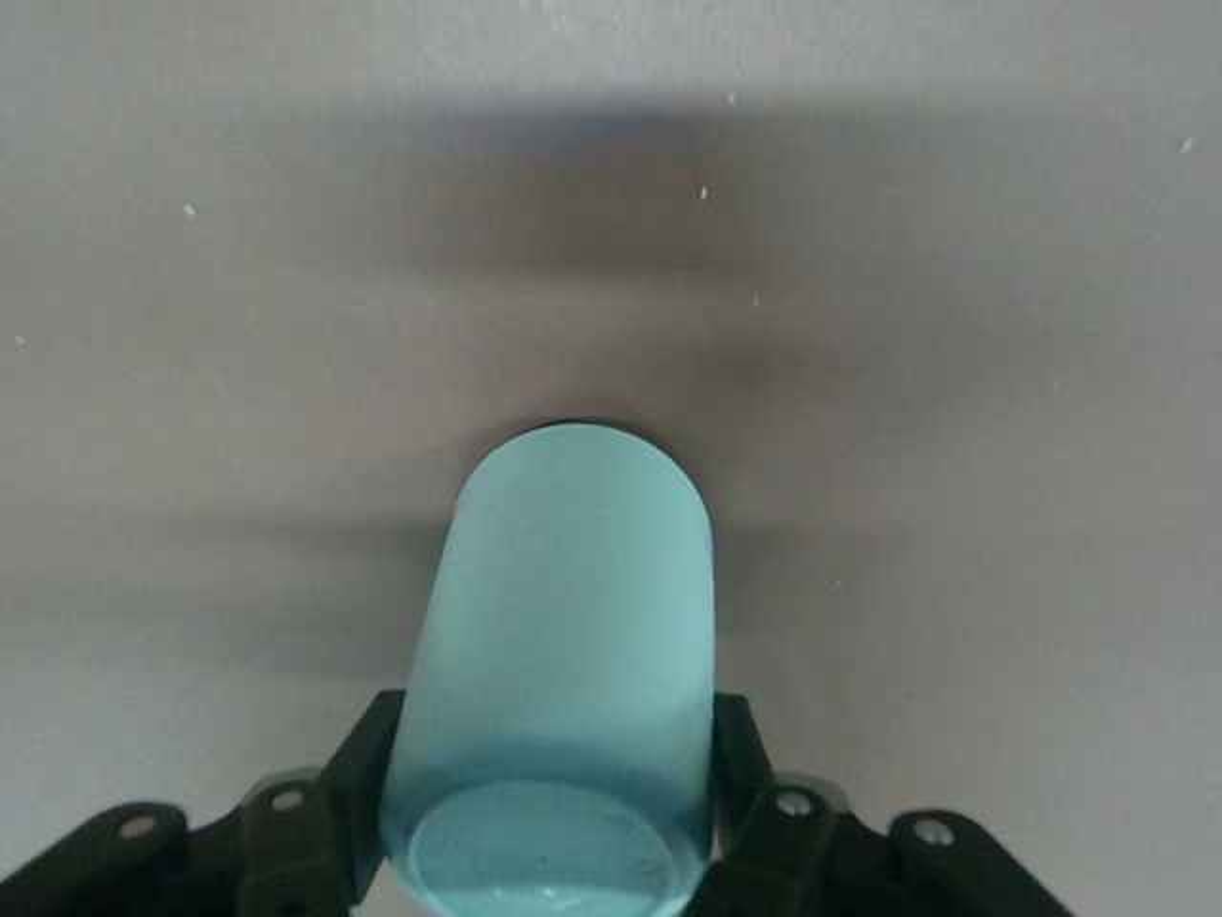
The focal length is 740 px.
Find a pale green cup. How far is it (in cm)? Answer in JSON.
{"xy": [545, 791], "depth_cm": 11.4}
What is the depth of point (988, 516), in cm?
18.3
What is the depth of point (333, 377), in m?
0.174
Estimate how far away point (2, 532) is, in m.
0.200
